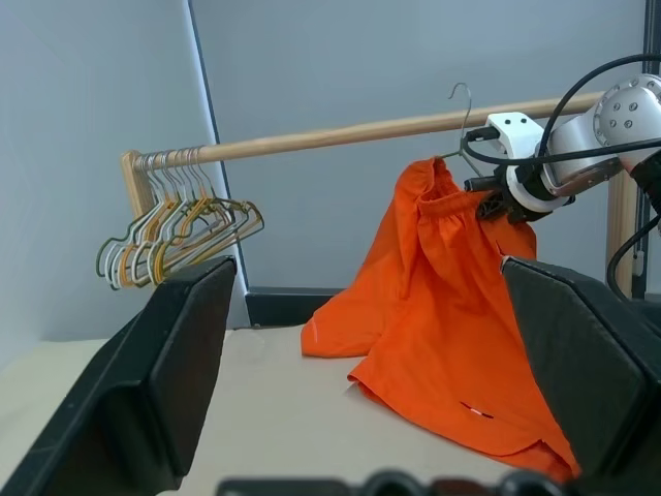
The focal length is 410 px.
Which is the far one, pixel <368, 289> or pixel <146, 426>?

pixel <368, 289>

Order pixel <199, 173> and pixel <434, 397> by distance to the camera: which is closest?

pixel <434, 397>

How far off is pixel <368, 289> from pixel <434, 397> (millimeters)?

roughly 206 mm

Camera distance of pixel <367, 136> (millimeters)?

roughly 608 mm

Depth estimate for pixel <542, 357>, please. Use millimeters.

roughly 86 mm

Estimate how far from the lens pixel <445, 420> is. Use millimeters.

roughly 418 mm

